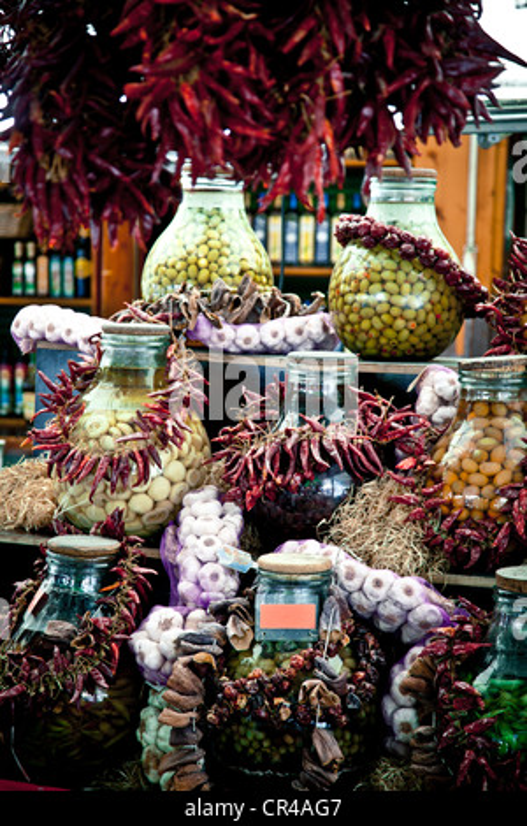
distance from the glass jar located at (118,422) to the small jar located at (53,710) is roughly 1.5 ft
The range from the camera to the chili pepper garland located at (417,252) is 8.1 ft.
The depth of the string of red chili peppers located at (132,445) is 7.7 ft.
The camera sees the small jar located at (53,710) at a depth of 7.2 ft.
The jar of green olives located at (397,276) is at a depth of 8.1 ft.
